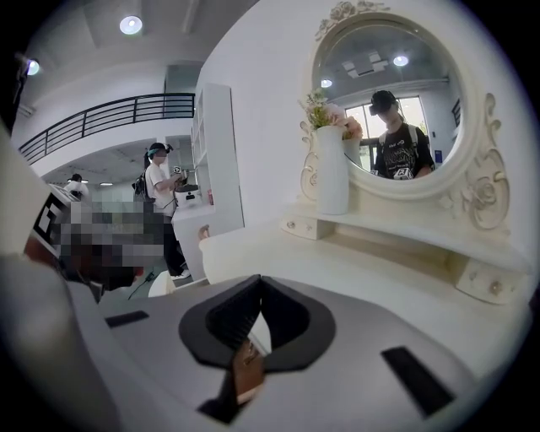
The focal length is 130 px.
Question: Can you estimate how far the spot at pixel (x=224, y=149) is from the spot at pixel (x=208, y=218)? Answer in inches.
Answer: around 23.0 inches

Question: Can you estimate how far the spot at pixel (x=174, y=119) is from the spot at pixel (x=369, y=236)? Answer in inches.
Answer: around 154.5 inches

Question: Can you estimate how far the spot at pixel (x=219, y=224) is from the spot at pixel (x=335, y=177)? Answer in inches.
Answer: around 38.1 inches

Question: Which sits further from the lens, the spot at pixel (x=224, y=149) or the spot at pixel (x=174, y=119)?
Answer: the spot at pixel (x=174, y=119)

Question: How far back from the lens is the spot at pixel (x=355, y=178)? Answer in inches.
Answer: around 12.6 inches

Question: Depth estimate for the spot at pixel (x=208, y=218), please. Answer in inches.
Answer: around 39.5 inches

